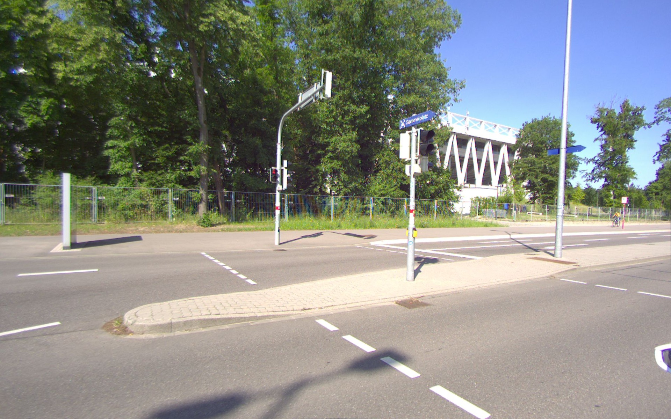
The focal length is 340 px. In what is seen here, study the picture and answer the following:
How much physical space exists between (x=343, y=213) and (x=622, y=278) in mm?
17154

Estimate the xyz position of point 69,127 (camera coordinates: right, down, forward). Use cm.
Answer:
(-1948, -590, 2497)

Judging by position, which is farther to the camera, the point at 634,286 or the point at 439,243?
the point at 439,243

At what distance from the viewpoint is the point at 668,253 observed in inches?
506

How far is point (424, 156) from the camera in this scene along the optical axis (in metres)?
7.50

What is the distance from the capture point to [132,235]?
47.0ft

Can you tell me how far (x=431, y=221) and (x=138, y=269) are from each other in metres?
21.1

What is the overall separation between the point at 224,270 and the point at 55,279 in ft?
10.4

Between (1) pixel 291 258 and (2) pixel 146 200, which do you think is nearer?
(1) pixel 291 258

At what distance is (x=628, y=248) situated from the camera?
13.0 meters

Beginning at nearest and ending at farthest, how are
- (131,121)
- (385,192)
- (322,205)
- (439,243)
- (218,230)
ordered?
(439,243), (218,230), (131,121), (322,205), (385,192)

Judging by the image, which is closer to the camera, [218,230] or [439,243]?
[439,243]

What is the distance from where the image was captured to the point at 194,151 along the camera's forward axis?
18038 mm

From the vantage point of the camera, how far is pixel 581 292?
6.53 meters

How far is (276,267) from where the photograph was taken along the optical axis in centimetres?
847

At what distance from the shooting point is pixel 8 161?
79.1 feet

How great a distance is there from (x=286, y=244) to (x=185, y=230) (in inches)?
213

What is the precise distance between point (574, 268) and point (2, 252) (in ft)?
53.1

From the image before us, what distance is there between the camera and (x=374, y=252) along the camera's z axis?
1177 cm

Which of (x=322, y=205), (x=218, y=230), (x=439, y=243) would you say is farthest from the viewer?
(x=322, y=205)

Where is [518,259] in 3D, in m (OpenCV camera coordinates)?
(5.20, 1.33, 9.93)

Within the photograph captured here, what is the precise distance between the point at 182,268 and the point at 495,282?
281 inches

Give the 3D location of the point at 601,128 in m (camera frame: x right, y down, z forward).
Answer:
(47.73, -14.53, 62.21)
